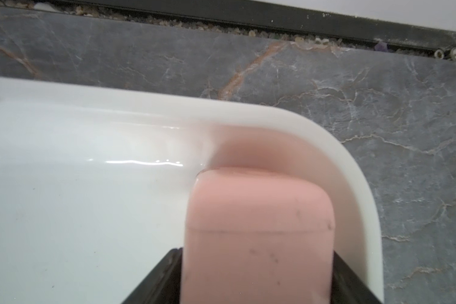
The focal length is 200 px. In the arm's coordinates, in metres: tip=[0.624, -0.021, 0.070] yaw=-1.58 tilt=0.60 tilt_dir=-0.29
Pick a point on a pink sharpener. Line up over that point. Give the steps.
Pink sharpener: pixel (260, 239)
Where the gripper would land: (253, 258)
Offset right in the picture ≈ -0.004 m
Offset up in the picture ≈ 0.019 m
Picture right, in the arm's axes = (cos(yaw), sin(yaw)) = (cos(-1.58), sin(-1.58)) = (-0.009, -1.000)
Picture up, in the arm's axes = (-sin(yaw), cos(yaw)) = (1.000, -0.009)
Move = offset right × picture right + offset up × picture up = -0.004 × (-0.009, -1.000) + 0.019 × (1.000, -0.009) = (0.019, 0.004) m
Goal = tip + move = (0.624, -0.021) + (0.019, 0.004) = (0.643, -0.017) m
Length of the move = √(0.019² + 0.004²) = 0.019 m
Already lined up (within 0.02 m)? 0.019 < 0.02, so yes
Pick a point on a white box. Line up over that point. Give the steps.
White box: pixel (363, 213)
Where the gripper would land: (253, 258)
Offset right in the picture ≈ 0.040 m
Offset up in the picture ≈ 0.022 m
Picture right, in the arm's axes = (cos(yaw), sin(yaw)) = (cos(-1.58), sin(-1.58)) = (-0.009, -1.000)
Picture up, in the arm's axes = (-sin(yaw), cos(yaw)) = (1.000, -0.009)
Move = offset right × picture right + offset up × picture up = 0.040 × (-0.009, -1.000) + 0.022 × (1.000, -0.009) = (0.022, -0.040) m
Goal = tip + move = (0.624, -0.021) + (0.022, -0.040) = (0.646, -0.061) m
Length of the move = √(0.022² + (-0.040)²) = 0.046 m
Already lined up (within 0.02 m)? 0.046 ≥ 0.02, so no
